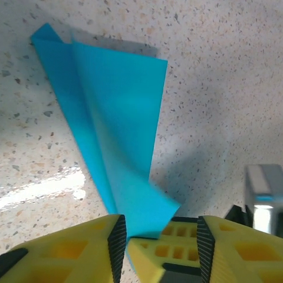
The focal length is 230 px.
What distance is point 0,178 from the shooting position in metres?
0.122

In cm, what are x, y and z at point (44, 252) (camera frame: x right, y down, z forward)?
(-2.7, 3.0, 6.5)

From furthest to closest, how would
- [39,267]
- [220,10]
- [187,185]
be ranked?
[187,185] → [220,10] → [39,267]

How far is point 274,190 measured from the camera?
0.429 ft

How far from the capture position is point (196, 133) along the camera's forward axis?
218 millimetres

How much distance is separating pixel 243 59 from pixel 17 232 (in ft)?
0.814

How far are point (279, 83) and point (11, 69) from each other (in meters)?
0.330

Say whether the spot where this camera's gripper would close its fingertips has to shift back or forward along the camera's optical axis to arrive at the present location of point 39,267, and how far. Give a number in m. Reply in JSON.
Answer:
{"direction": "back", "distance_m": 0.033}

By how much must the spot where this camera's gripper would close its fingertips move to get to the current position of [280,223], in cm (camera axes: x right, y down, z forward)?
(7.1, 1.3, 3.2)

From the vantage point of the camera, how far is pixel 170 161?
20.4 cm

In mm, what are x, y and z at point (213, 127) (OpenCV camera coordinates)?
(75, -15, 234)

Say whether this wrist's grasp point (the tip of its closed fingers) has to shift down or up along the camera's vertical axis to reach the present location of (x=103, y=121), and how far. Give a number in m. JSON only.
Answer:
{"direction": "up", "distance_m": 0.047}

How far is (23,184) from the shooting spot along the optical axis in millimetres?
130

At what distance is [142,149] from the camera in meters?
0.176

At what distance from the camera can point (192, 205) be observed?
251 mm

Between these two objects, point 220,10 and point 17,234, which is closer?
point 17,234

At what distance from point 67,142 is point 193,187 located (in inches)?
5.92

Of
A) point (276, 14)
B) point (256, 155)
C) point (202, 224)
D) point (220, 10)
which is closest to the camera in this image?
point (202, 224)

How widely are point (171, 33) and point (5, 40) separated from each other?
10.7cm

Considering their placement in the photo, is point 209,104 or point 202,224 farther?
point 209,104

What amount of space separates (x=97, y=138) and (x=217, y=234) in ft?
0.328

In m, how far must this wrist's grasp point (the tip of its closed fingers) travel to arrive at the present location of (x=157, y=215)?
0.087

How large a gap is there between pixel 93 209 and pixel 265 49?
10.07 inches

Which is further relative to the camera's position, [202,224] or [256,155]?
[256,155]

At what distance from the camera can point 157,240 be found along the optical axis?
179 millimetres

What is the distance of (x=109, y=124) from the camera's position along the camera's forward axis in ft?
0.495

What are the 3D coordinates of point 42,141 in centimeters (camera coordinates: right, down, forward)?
(-5.4, 0.0, 13.0)
